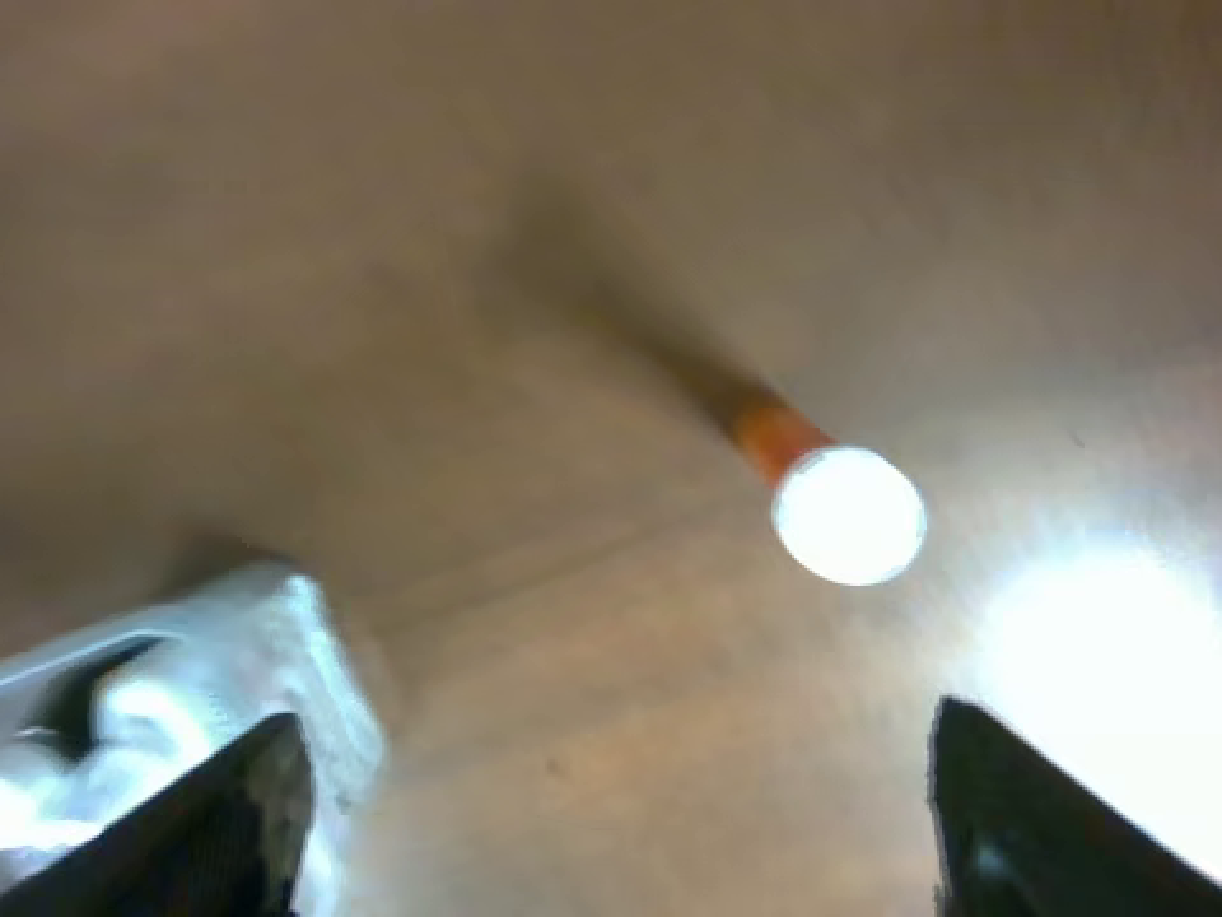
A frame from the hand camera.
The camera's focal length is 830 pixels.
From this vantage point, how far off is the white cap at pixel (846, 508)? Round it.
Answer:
8 inches
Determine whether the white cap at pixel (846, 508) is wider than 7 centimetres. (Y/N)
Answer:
N
